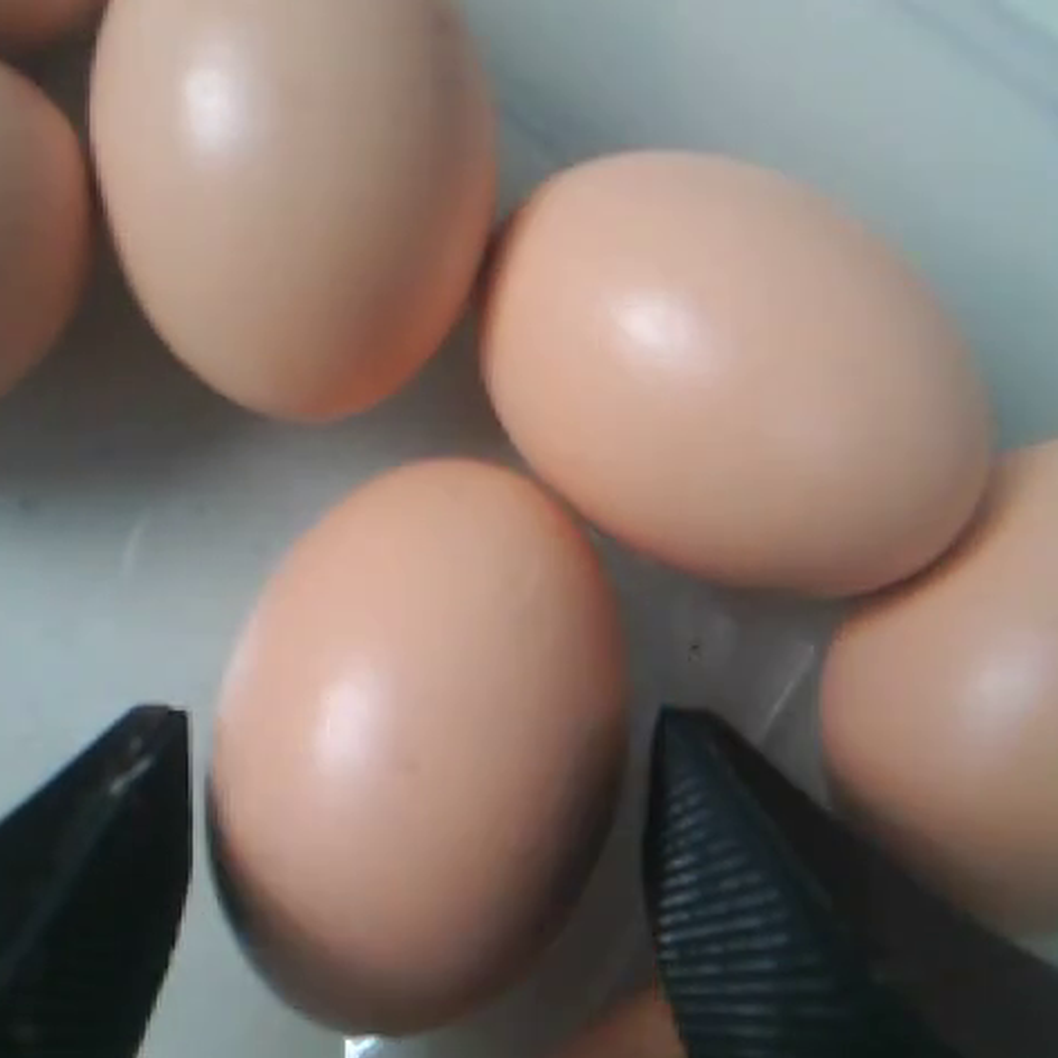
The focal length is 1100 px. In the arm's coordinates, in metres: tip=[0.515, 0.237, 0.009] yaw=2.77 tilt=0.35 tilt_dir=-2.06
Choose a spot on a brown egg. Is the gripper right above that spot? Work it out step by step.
Brown egg: pixel (738, 382)
Spot straight below the gripper: (428, 784)
Error right in the picture ≈ 0.027 m
Error up in the picture ≈ 0.043 m
Picture right, in the arm's axes = (cos(yaw), sin(yaw)) = (cos(2.77), sin(2.77)) = (-0.932, 0.363)
Picture up, in the arm's axes = (-sin(yaw), cos(yaw)) = (-0.363, -0.932)
Move = error right · picture right + error up · picture up = 0.027 · (-0.932, 0.363) + 0.043 · (-0.363, -0.932) = (-0.041, -0.030) m
Goal = tip + move = (0.515, 0.237) + (-0.041, -0.030) = (0.474, 0.207) m
Length of the move = √((-0.041)² + (-0.030)²) = 0.051 m
Lined up (within 0.02 m)? 0.051 ≥ 0.02, so no
